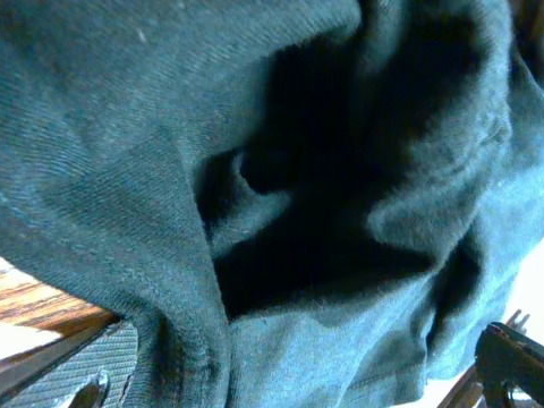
Query: How far apart, point to point, are the spot at (295,166) and the spot at (44,320)? [cm]
Result: 6.8 centimetres
Query: How far would I have to move to get from the spot at (326,153) to the spot at (279,198) in a straight line? [cm]
Result: 2.0 centimetres
Query: What is the depth value of the spot at (279,198)? [cm]
Result: 9.4 centimetres
Query: Report the depth value at the spot at (326,153). [cm]
Result: 10.2 centimetres
Query: Depth ordering question: the spot at (541,124) in front of the spot at (295,166) relative to the camera? Reply YES or NO.
Result: NO
Query: distance the spot at (254,94) and the spot at (541,124)
[cm]
Result: 12.8 centimetres
